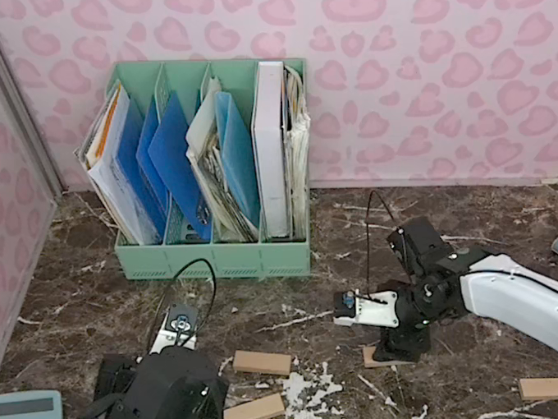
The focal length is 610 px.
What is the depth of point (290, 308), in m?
1.05
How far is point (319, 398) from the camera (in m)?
0.95
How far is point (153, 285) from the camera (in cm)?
108.8
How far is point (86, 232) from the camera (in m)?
1.17
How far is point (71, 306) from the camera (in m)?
1.06
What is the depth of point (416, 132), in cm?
118.3
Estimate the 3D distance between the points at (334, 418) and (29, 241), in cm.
69.8
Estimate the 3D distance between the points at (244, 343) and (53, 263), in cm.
40.1
